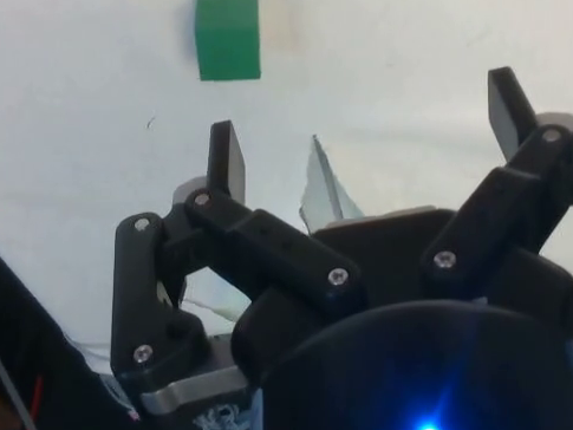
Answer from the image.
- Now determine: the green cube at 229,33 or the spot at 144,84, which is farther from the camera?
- The spot at 144,84 lies farther out.
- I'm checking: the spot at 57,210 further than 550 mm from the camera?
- Yes
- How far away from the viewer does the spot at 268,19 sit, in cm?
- About 58.9 cm.
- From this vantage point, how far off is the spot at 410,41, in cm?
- That's 61.1 cm.
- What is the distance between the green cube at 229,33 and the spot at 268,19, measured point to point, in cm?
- Roughly 6.1 cm in a straight line.
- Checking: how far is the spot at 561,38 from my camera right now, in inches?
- Depth: 24.2 in.
